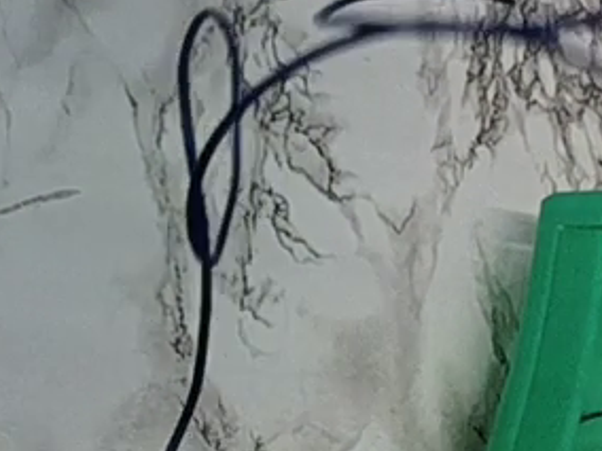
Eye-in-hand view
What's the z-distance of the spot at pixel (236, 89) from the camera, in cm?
27.3 centimetres.

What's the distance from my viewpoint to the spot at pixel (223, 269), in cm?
25.0 centimetres.

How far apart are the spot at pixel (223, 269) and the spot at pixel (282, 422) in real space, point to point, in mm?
56 millimetres.

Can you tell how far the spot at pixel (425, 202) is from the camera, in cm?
28.7 centimetres.

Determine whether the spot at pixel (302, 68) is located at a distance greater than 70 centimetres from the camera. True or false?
False.

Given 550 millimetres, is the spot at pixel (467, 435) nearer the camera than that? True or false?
True.

